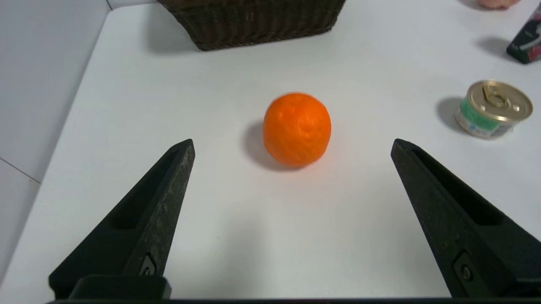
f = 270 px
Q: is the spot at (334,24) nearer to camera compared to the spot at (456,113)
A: No
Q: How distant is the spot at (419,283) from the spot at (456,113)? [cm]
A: 21.4cm
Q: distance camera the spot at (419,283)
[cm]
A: 24.1cm
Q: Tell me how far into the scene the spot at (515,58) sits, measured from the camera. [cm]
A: 39.4cm
